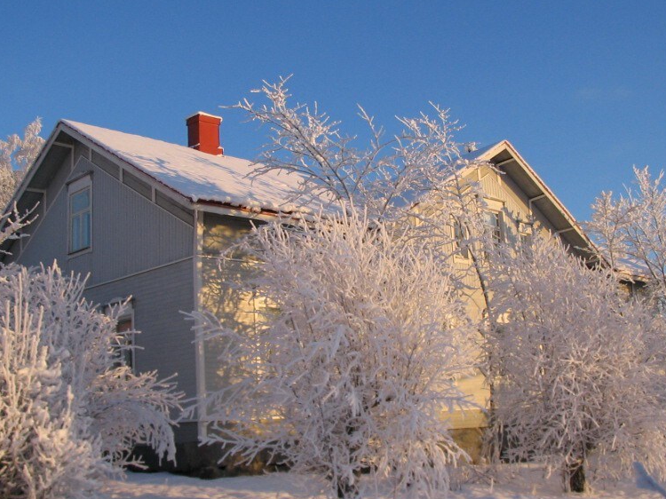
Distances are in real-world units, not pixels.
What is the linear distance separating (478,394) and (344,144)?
6.61 metres

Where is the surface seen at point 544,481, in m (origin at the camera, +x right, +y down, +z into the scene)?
(3.40, 3.73, 11.53)

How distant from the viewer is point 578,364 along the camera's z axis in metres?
10.0

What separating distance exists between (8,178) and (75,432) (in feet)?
74.1

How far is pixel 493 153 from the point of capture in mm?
17053

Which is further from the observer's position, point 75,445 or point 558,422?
point 558,422

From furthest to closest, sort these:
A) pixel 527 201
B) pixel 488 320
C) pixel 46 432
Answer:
pixel 527 201, pixel 488 320, pixel 46 432

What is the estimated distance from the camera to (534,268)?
11.1 metres

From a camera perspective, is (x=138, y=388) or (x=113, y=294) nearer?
(x=138, y=388)

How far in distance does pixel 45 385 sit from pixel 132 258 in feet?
20.1

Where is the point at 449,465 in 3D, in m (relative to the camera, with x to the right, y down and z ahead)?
(1.81, 3.35, 11.14)

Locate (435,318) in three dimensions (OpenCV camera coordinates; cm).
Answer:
(112, 75, 788)

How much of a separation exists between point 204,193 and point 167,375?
326 centimetres

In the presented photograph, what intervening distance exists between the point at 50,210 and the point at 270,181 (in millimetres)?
5145

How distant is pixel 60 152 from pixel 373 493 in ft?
37.5

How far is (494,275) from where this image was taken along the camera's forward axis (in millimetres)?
11876

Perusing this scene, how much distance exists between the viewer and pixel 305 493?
8.13 metres

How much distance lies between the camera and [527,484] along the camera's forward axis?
11.2 m

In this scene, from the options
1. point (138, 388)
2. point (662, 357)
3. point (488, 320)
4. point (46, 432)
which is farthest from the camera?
point (662, 357)

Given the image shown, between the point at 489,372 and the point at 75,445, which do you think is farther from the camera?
the point at 489,372

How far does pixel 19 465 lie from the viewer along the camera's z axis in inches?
299

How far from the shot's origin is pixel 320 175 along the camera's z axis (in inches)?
518

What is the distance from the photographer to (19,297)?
826 cm
